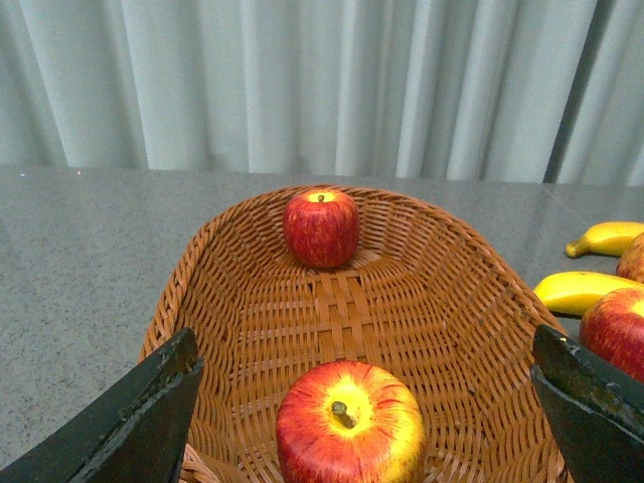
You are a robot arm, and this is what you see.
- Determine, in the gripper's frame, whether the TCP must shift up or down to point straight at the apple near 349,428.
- Down.
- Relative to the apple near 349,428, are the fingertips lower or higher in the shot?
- Higher.
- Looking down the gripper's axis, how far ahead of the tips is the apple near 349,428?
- About 0.034 metres.
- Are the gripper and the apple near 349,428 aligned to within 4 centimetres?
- No.
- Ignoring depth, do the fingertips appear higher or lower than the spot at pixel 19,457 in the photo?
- Higher.
